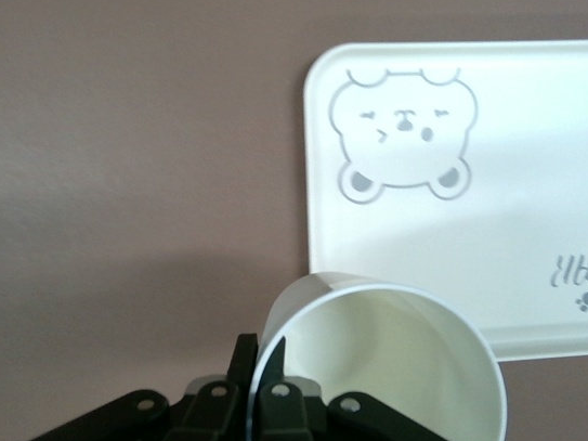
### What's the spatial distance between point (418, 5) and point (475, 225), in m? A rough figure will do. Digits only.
0.16

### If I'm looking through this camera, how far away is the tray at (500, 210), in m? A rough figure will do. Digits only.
0.30

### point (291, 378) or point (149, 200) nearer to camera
point (291, 378)

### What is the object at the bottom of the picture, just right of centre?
It is a white cup.

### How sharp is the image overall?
Slightly soft and grainy

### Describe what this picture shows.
A black gripper is at the rim of a white cup, next to a white tray with a cartoon bear drawn on it, on a brownish surface.

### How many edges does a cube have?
Twelve edges

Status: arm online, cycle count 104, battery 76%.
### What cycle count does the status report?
The cycle count is 104.

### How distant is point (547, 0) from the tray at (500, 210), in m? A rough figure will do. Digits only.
0.15

